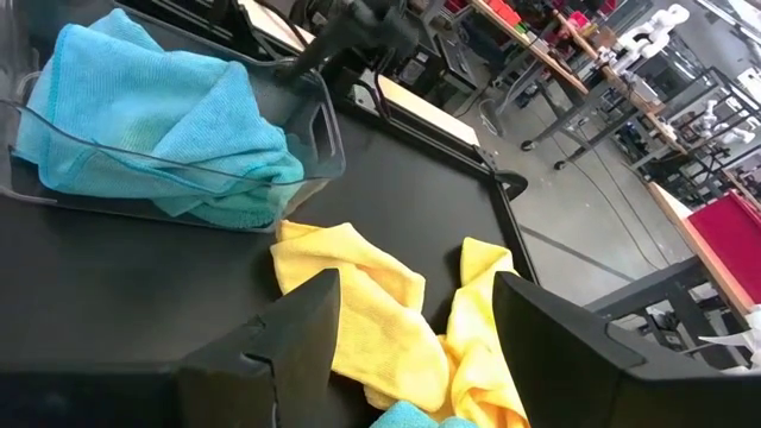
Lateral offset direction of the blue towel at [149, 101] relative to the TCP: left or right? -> From the hand's current position, the blue towel at [149, 101] is to the left.
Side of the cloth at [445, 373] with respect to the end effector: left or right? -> From the hand's current position, the cloth at [445, 373] is to the right.
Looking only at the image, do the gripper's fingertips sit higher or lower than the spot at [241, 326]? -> The gripper's fingertips are higher in the image.
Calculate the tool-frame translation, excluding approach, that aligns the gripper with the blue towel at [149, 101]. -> Aligning the claw with the blue towel at [149, 101] in the tool frame takes 18.1 cm to the left and 3.7 cm up.
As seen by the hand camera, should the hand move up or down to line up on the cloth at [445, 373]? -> As shown by the wrist cam, the gripper reaches the cloth at [445, 373] in aim by moving down.
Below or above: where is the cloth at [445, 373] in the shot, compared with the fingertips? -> In the shot, the cloth at [445, 373] is below the fingertips.
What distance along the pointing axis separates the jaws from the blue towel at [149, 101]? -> Projected onto the approach axis, the distance from the fingertips to the blue towel at [149, 101] comes to 19.3 cm.
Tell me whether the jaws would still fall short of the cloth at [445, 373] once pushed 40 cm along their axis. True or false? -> false
